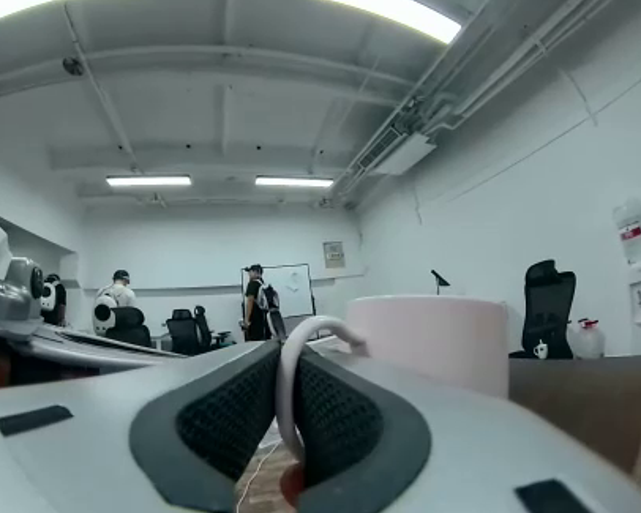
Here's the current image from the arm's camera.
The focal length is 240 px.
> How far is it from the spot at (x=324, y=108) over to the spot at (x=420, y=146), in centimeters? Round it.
139 cm
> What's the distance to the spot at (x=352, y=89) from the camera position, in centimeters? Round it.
239 cm
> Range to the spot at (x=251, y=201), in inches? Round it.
179 in
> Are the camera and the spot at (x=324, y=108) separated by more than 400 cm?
nope
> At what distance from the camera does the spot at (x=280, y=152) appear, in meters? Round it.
3.58 m
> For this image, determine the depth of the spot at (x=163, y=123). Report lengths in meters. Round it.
2.47 m
